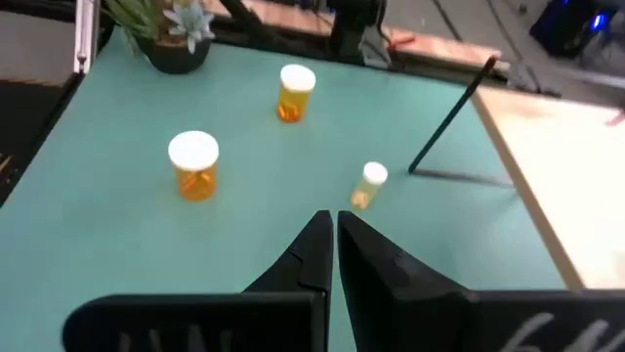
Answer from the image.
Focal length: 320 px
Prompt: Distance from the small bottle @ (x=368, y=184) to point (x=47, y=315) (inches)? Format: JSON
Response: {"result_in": 12.3}

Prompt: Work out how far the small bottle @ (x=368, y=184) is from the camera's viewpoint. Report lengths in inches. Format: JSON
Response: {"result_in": 13.7}

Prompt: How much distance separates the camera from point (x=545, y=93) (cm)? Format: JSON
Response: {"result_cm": 61.2}

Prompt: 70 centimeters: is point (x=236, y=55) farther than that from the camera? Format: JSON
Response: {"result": false}

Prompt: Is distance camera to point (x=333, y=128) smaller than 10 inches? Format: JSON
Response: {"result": false}

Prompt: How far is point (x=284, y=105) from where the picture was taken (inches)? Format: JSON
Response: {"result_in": 16.4}

